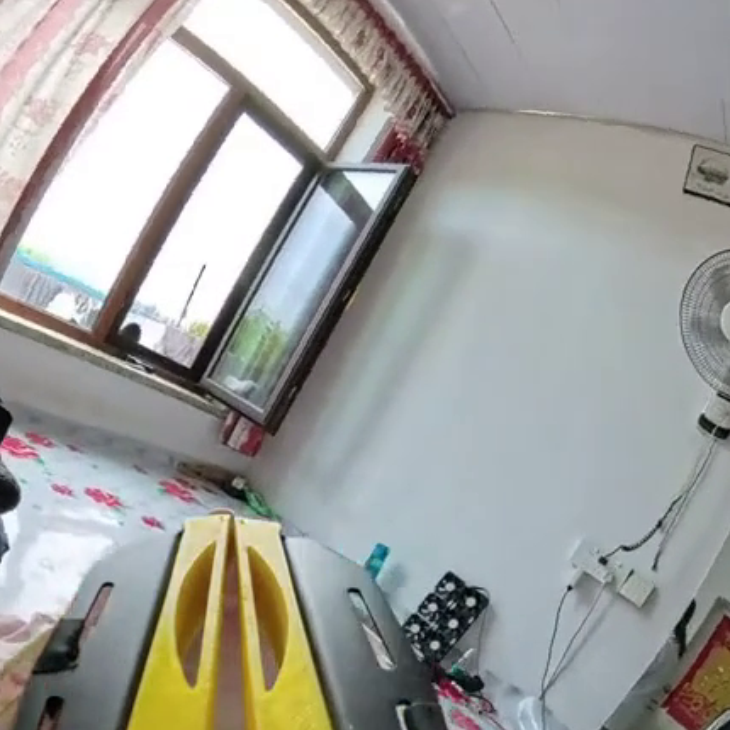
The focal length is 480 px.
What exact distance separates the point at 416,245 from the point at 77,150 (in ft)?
5.920

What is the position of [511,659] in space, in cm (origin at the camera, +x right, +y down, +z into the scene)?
(69.0, 116.2, 174.7)

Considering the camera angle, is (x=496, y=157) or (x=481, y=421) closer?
(x=481, y=421)

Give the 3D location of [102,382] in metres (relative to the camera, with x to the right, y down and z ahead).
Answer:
(-1.177, 0.029, 1.983)

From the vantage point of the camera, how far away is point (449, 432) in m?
2.298

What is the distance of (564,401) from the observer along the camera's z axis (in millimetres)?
2109

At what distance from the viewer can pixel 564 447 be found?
2033 millimetres

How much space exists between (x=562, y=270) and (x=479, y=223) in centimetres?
55.0

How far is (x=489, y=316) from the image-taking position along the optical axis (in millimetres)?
2435

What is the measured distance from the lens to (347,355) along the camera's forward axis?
2.746 metres

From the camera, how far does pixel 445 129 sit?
3050mm

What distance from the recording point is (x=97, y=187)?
1966mm

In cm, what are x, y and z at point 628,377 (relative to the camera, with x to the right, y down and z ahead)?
(115.7, -1.4, 201.8)

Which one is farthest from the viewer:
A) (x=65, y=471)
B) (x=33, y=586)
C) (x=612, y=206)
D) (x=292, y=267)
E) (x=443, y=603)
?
(x=292, y=267)

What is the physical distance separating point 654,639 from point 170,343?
272.8 cm

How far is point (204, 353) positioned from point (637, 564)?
2.395 m

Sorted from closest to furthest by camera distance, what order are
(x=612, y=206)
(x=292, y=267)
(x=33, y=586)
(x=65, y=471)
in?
(x=33, y=586)
(x=65, y=471)
(x=612, y=206)
(x=292, y=267)

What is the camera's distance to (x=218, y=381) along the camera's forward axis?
2671 millimetres

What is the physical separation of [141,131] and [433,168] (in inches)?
66.53

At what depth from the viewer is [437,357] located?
2483 millimetres

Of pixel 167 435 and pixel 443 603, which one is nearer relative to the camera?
pixel 443 603

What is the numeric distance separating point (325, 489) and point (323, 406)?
472 millimetres

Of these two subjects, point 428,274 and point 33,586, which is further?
point 428,274
